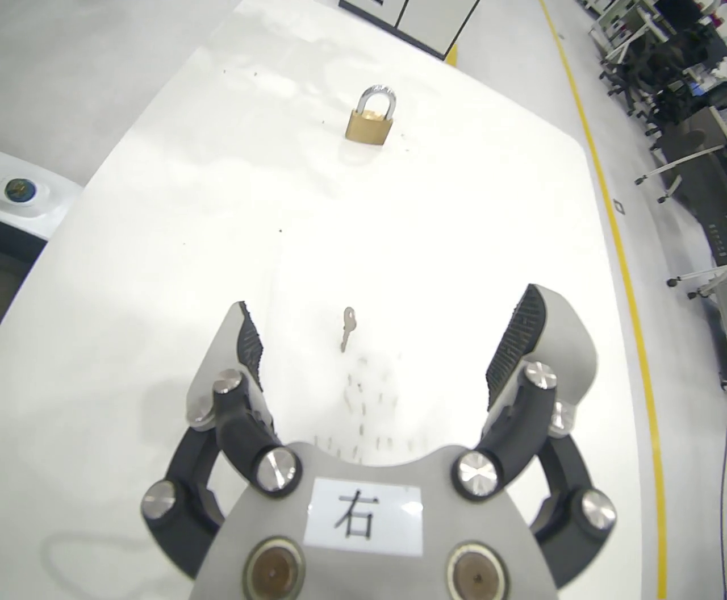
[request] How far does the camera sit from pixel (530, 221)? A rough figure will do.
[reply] About 35 centimeters from the camera.
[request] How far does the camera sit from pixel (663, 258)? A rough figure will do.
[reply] About 193 centimeters from the camera.
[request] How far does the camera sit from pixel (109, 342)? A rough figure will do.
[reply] About 17 centimeters from the camera.
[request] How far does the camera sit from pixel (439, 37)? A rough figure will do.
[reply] About 161 centimeters from the camera.
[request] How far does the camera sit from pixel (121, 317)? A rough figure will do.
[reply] About 18 centimeters from the camera.
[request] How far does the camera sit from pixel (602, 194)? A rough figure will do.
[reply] About 193 centimeters from the camera.
